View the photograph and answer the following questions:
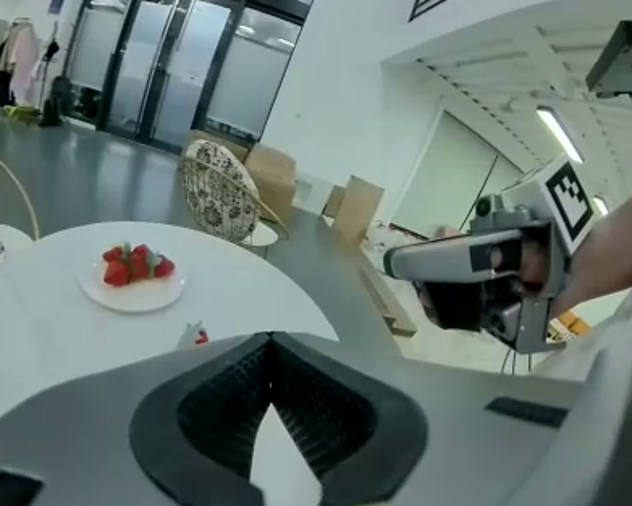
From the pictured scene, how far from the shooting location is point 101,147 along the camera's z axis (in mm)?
2184

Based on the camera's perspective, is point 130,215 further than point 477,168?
No

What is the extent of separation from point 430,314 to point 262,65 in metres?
3.76

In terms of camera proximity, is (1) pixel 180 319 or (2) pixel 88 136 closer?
(1) pixel 180 319

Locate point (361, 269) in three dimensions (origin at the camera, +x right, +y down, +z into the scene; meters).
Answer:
(0.497, 0.180, 2.743)

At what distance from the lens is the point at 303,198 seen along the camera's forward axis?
346.6cm

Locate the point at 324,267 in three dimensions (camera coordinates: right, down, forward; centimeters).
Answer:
(7.5, 13.2, 224.7)

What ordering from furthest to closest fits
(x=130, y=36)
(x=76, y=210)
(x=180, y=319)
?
(x=130, y=36) → (x=76, y=210) → (x=180, y=319)

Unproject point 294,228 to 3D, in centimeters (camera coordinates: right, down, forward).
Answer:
(-23.1, -27.0, 273.7)

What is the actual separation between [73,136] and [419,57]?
469.8 centimetres

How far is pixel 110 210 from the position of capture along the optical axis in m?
1.50

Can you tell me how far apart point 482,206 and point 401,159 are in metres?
3.86

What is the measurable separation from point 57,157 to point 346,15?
402.4cm

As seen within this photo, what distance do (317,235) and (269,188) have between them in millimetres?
910

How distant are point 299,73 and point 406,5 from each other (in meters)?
1.96

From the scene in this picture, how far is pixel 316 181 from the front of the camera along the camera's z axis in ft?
11.19

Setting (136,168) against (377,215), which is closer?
(136,168)

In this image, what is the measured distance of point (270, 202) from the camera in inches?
94.81

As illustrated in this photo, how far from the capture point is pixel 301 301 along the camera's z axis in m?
0.44

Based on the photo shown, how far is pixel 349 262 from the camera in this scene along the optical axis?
106.90 inches

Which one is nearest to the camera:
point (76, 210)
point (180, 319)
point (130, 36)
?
point (180, 319)

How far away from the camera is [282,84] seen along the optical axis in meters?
2.75

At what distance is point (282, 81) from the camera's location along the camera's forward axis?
2.73 metres
